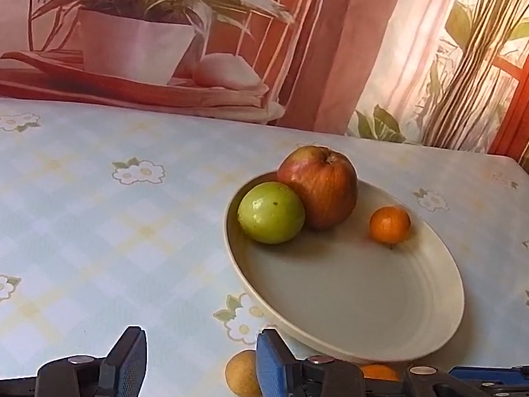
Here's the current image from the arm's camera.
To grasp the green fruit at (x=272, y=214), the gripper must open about 5 centimetres.
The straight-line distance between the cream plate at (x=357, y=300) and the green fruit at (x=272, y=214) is 9 centimetres.
